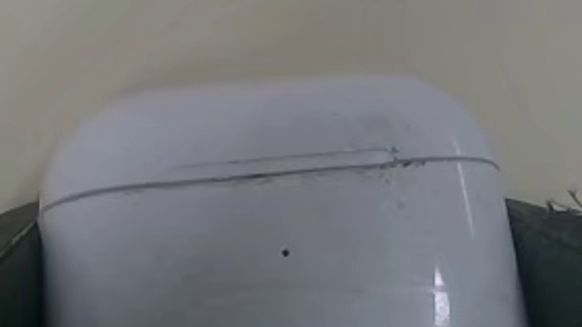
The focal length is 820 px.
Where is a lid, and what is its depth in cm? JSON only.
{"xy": [319, 125], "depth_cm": 8.3}
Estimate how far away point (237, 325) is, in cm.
7.7
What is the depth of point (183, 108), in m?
0.085
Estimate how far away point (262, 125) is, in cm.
8.3
